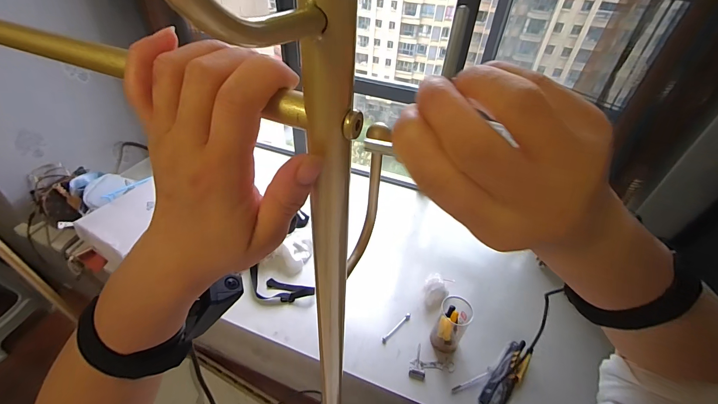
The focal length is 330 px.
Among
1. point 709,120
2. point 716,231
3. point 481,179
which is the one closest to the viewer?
point 481,179

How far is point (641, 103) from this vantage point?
2.970ft

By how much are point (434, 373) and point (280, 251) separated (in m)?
0.632

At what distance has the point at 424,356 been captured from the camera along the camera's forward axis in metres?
0.994

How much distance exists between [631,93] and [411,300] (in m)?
0.906

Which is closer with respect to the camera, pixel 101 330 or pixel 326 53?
pixel 326 53

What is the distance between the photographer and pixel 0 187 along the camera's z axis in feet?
3.831

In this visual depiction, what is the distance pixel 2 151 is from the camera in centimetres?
117.0

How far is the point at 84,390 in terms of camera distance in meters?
0.232

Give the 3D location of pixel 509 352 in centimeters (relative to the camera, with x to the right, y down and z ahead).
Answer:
(44.2, 44.0, 95.8)

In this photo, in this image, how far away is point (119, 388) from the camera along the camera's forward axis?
0.238 metres

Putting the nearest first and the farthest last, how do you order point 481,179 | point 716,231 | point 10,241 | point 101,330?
point 481,179, point 101,330, point 716,231, point 10,241

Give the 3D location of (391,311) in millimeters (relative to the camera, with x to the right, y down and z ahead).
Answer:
(110, 368, 1104)

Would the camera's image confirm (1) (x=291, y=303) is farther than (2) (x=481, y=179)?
Yes

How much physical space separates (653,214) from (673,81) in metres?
0.509

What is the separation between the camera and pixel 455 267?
4.148ft

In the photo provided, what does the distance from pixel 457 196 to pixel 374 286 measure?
1.073 metres

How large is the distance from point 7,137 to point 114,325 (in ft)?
4.983

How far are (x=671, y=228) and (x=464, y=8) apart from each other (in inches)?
38.87

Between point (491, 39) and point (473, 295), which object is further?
point (491, 39)

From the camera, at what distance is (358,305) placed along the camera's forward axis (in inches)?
43.96

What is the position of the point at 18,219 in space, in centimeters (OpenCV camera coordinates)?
(-131.7, 6.8, 126.2)

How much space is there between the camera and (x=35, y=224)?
1245 mm
